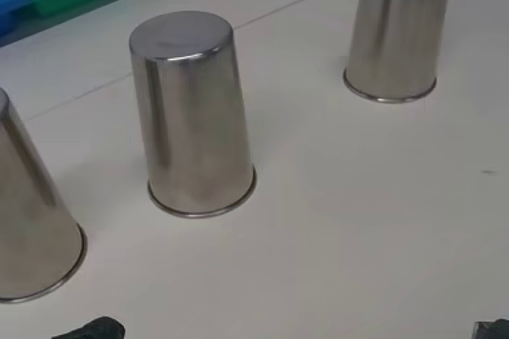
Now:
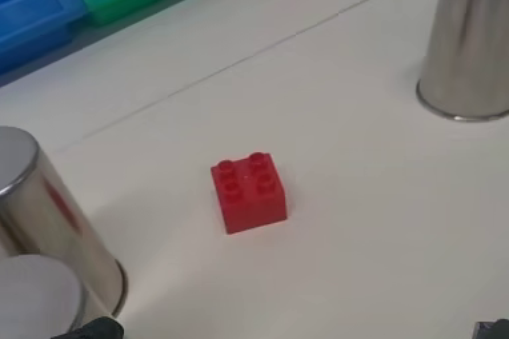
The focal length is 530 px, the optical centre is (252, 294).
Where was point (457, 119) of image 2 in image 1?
[380, 101]
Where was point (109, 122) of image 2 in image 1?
[59, 102]
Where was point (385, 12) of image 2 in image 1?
[314, 13]
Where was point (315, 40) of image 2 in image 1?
[251, 35]
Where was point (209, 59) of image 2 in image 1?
hidden
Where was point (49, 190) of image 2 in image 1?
[17, 141]
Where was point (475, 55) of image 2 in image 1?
[392, 44]
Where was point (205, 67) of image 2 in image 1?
hidden
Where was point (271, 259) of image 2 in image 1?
[219, 216]
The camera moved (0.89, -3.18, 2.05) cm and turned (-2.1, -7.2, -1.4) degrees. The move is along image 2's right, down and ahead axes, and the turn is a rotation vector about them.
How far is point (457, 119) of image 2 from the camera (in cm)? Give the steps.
Match in image 1: (380, 101)
Lens distortion: small
With the camera's turn undone = (380, 101) rotated by (2.1, 7.2, 1.4) degrees = (461, 75)
Parallax in y = 75 - 119 = -44 px
Pixels from centre = 75 - 294 = -219 px
Depth = (focal length × move down - pixels from centre × move ahead) / parallax = (530 × (-3.18) - (-219) × 2.05) / (-44) = (-1685.4 - (-448.95)) / (-44) = -1236.45 / (-44) = 28.1 cm
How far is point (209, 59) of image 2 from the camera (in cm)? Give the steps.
Match in image 1: hidden, so can't triangulate
Estimated depth ≈ 34.2 cm
